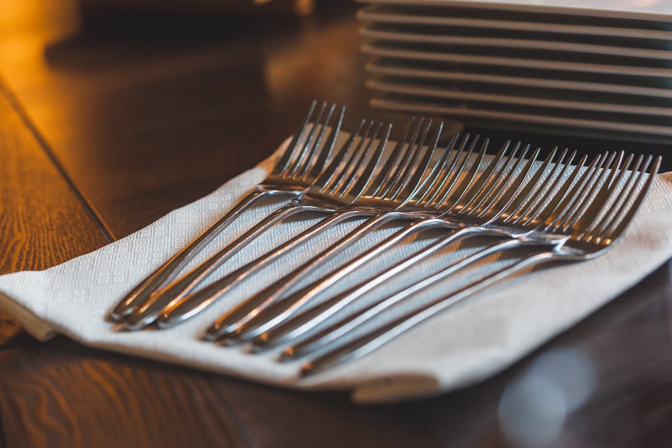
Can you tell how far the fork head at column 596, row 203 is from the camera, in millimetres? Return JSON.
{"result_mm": 450}
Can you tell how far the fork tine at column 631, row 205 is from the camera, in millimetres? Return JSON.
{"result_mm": 463}
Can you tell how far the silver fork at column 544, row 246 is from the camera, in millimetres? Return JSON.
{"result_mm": 430}
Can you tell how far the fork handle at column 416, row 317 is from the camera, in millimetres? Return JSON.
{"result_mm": 392}
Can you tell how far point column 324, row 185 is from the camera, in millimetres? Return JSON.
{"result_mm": 507}
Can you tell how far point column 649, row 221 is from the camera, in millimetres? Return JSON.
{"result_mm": 446}
